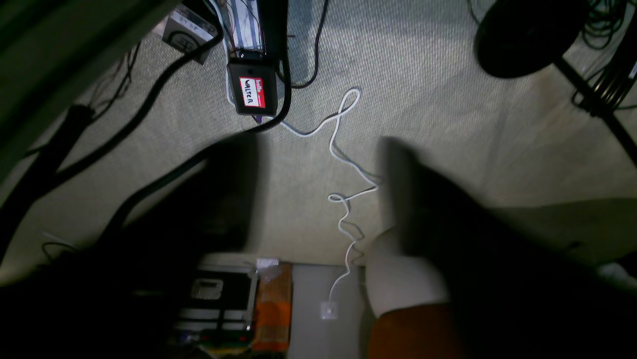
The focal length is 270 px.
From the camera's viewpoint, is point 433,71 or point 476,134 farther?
point 476,134

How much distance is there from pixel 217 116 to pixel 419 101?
1.314 feet

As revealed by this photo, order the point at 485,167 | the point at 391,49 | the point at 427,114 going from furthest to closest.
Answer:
1. the point at 485,167
2. the point at 427,114
3. the point at 391,49

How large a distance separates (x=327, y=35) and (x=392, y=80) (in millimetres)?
144

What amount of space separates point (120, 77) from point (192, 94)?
121 millimetres

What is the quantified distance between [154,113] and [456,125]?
618 mm

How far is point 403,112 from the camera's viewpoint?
21.64 inches

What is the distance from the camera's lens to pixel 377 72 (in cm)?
48.5

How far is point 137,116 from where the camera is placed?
543 millimetres

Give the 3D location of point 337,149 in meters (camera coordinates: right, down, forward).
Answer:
(0.042, -0.069, 0.622)

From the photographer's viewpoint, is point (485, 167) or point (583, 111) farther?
point (485, 167)

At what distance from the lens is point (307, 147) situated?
24.50 inches

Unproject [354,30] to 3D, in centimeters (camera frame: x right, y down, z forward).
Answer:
(5.5, -23.7, 43.3)

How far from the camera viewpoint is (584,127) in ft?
1.896

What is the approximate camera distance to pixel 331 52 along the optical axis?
45.9cm

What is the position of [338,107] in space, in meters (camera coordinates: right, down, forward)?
(0.037, -0.142, 0.541)

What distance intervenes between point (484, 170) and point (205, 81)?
0.662 meters

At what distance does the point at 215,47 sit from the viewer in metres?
0.445

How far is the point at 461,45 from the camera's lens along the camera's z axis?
449 millimetres

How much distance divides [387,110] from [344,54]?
0.147 m

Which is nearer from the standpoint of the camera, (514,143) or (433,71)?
(433,71)

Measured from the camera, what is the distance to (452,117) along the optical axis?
559 millimetres

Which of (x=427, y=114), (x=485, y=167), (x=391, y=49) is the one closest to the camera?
(x=391, y=49)
